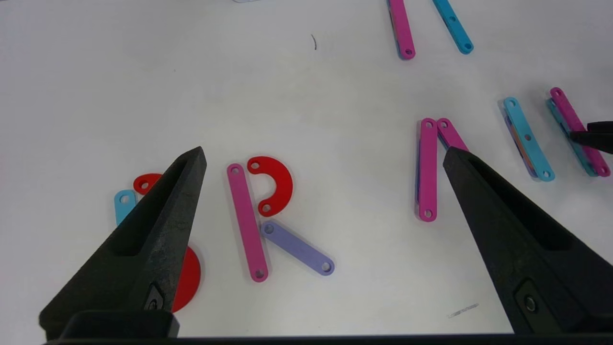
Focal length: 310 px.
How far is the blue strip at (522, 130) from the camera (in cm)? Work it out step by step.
Actual size ≈ 11.8 cm
Edge pixels: (506, 98), (548, 181)
Size in pixels = √((548 − 506)² + (181 − 98)²) = 93 px
Distance = focal length × actual size / size in pixels = 310 × 11.8 / 93 = 39.3 cm
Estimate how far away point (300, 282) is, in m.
0.317
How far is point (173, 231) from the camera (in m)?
0.089
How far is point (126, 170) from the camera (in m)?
0.338
